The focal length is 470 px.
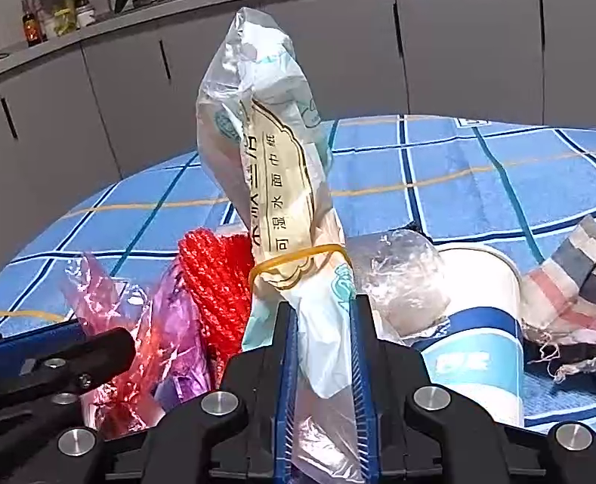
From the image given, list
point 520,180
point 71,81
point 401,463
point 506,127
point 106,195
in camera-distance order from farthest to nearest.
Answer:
1. point 71,81
2. point 106,195
3. point 506,127
4. point 520,180
5. point 401,463

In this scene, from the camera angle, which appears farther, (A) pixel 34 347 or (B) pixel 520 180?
(B) pixel 520 180

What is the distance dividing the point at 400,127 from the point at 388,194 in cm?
14.7

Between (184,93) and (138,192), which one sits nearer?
(138,192)

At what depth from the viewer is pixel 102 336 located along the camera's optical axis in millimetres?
166

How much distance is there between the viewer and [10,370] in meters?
0.151

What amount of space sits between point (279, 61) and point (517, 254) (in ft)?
0.730

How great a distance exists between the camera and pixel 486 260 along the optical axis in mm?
194

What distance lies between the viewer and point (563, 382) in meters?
0.194

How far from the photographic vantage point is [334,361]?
0.388 feet

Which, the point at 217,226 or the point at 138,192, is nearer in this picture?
the point at 217,226

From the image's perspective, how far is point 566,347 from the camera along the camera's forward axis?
0.182 meters

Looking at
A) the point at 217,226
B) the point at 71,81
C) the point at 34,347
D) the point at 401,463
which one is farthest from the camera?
the point at 71,81

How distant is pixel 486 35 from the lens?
117.7 cm

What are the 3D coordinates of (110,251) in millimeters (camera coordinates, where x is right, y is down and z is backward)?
(-161, 10, -380)

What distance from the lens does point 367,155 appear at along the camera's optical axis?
453mm

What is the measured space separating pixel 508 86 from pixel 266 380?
140.0cm

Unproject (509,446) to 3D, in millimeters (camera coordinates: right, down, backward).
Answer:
(36, 37, -71)

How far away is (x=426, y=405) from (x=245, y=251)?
0.474 feet

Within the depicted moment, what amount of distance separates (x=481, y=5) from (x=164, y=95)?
3.795ft

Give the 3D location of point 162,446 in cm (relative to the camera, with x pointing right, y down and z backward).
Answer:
(-2.2, 3.3, -6.8)

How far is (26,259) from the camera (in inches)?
15.45

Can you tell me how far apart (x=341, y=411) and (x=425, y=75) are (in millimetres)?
1363
